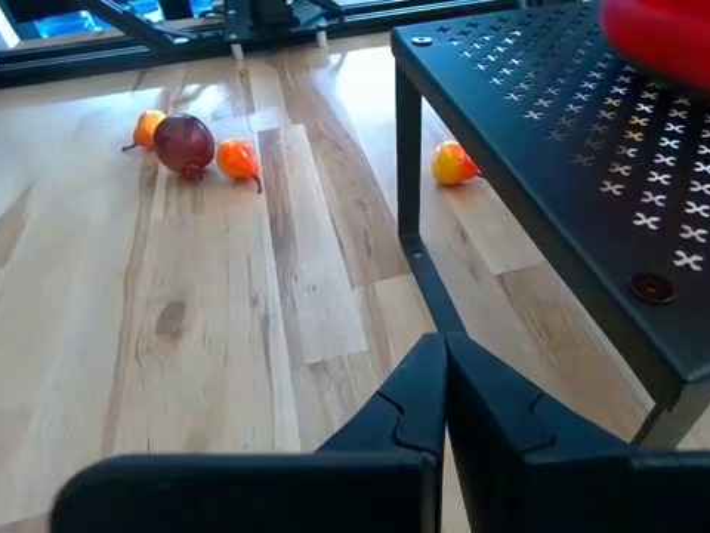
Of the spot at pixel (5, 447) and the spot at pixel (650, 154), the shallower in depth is the spot at pixel (650, 154).
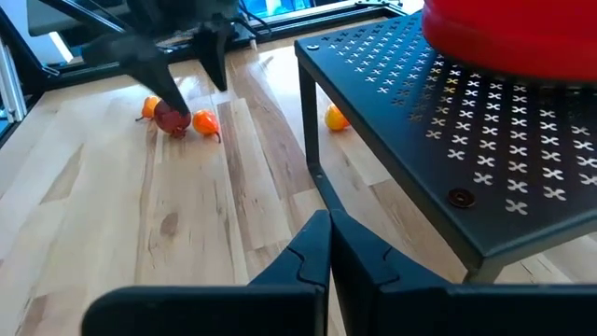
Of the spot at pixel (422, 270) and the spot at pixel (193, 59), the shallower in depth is the spot at pixel (422, 270).
